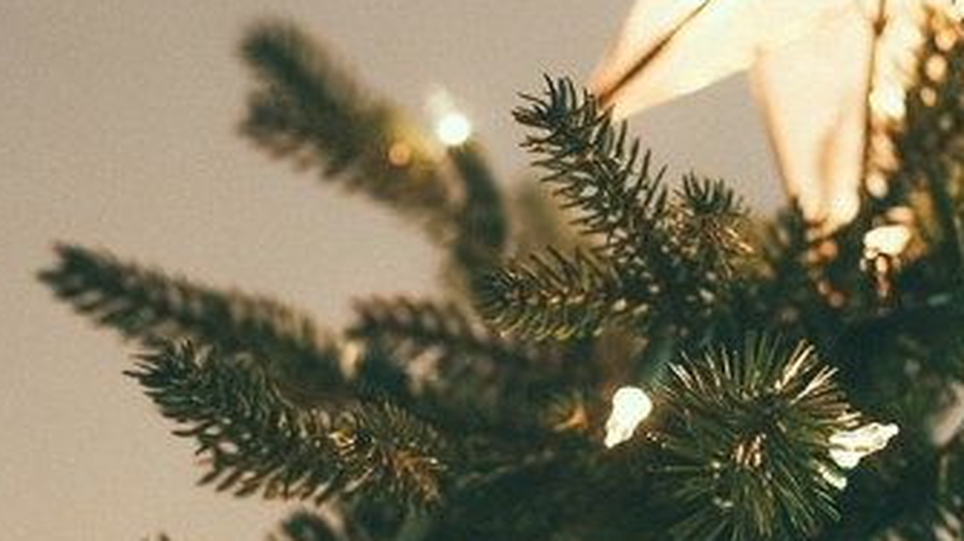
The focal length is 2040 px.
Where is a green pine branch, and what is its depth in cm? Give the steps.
Pixel: (289, 433)
Edge pixels: (142, 387), (438, 482)
Size in the image = sqrt((438 - 142)^2 + (482 - 387)^2) = 311 px
Physical size: about 9.2 cm
Depth = focal length * physical size / size in the image = 2040 * 9.2 / 311 = 60.3 cm
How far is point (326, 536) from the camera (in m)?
0.678
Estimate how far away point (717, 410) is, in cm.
55.2
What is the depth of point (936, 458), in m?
0.612
